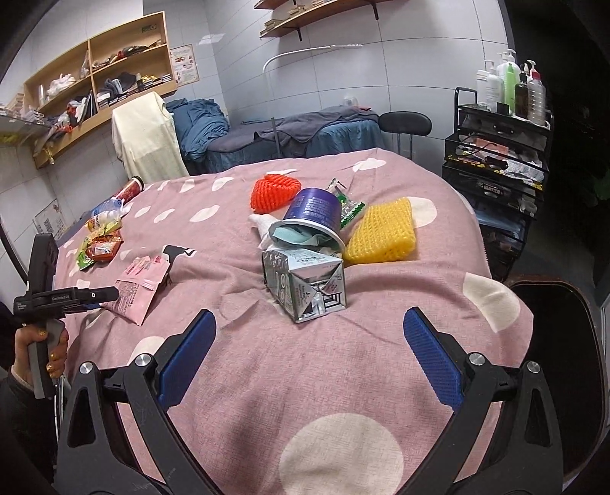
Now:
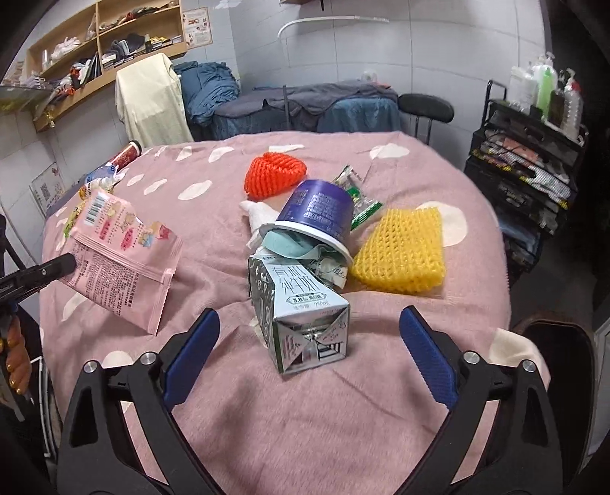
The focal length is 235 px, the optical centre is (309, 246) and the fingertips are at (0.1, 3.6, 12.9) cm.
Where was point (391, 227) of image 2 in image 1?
[372, 218]
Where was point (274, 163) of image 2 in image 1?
[274, 182]
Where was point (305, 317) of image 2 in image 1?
[311, 270]
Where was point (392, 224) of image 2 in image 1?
[373, 216]
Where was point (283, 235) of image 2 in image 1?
[288, 229]
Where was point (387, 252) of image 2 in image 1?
[370, 235]
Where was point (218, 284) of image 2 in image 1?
[238, 276]
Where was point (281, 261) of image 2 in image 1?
[289, 248]
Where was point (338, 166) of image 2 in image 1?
[326, 181]
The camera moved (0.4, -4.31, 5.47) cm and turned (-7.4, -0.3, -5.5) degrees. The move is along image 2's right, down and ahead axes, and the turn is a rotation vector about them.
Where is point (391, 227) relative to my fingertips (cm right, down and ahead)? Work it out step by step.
Same point in image 1: (372, 218)
Lens distortion: small
Without the rotation = (372, 218) rotated by (7.4, 0.3, 5.5) degrees = (379, 193)
Parallax in y = 193 − 227 = -34 px
Pixels from centre = 193 − 246 = -53 px
Depth = (focal length × move down − pixels from centre × move ahead) ÷ parallax = (235 × (-4.31) − (-53) × 5.47) ÷ (-34) = (-1012.85 − (-289.91)) ÷ (-34) = -722.94 ÷ (-34) = 21.3 cm
Right of the camera ≈ 7.7 cm
Down from the camera ≈ -1.8 cm
From the fingertips = (right, down, depth) − fingertips = (7.7, -1.8, 21.3) − (0.1, 3.6, 12.9) = (7.6, -5.4, 8.4) cm
Between the fingers? no
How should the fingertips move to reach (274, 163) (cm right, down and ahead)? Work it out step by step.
Same point in image 1: (274, 182)
Lens distortion: too large to triangulate
Estimated depth ≈ 29.6 cm
Right of the camera ≈ -4.6 cm
Down from the camera ≈ -11.0 cm
From the fingertips = (right, down, depth) − fingertips = (-4.6, -11.0, 29.6) − (0.1, 3.6, 12.9) = (-4.7, -14.6, 16.7) cm
Between the fingers? no
